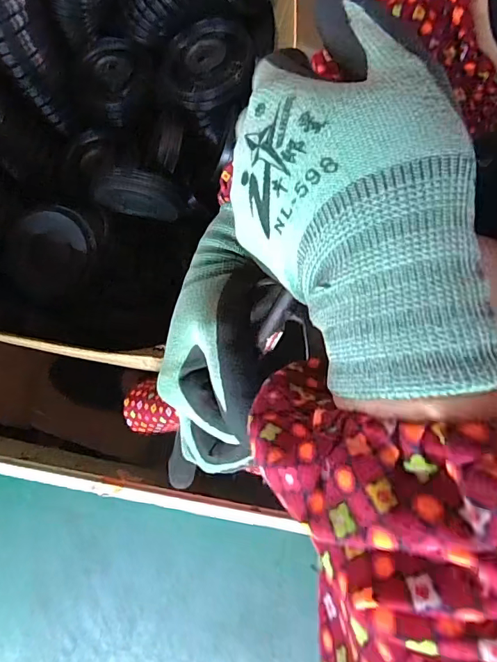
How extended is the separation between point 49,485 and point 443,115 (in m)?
0.470

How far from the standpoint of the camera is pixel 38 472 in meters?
0.453

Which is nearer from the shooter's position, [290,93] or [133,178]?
[290,93]

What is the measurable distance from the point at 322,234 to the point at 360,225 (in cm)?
1.5

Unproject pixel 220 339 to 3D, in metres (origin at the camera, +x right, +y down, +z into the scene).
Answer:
(-0.017, 0.002, 0.249)

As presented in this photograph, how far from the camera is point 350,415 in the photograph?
6.14 inches

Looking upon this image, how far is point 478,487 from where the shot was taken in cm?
13.0

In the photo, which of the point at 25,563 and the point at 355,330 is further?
the point at 25,563

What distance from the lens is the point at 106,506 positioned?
0.460 metres

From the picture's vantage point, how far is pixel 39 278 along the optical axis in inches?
24.85

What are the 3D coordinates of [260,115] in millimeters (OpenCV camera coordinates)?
(5, -84, 156)

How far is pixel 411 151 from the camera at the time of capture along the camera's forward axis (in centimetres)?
13.1

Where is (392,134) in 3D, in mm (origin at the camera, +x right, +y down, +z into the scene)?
(45, -63, 131)

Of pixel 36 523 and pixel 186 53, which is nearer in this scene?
pixel 36 523

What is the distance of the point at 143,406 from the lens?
470 millimetres

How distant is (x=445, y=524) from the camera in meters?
0.130

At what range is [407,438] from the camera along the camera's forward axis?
0.137 meters

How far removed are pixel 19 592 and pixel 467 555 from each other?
46.4 centimetres

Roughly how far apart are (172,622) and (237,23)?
2.571ft

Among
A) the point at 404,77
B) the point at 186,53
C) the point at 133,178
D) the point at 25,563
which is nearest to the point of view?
the point at 404,77

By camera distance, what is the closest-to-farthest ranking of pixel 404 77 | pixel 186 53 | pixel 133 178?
pixel 404 77
pixel 133 178
pixel 186 53

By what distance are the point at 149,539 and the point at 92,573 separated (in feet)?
0.203

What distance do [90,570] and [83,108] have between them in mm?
709
